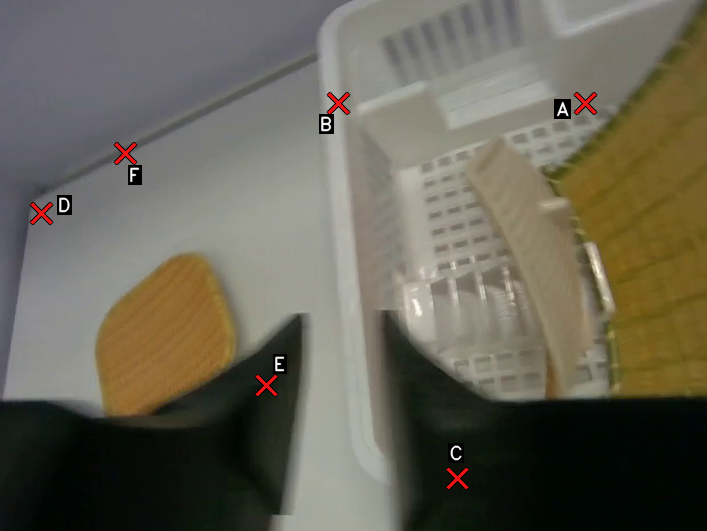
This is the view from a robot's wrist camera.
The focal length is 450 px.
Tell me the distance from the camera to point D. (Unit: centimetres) In this image, the depth of point D is roughly 78cm.
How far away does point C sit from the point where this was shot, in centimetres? The range from the camera to point C is 5cm.
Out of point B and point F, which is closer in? Between point B and point F, the one that comes first in depth is point B.
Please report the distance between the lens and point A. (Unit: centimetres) The distance between the lens and point A is 43cm.
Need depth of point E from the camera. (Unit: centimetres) The camera depth at point E is 9cm.
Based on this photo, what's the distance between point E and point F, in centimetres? The distance of point E from point F is about 77cm.
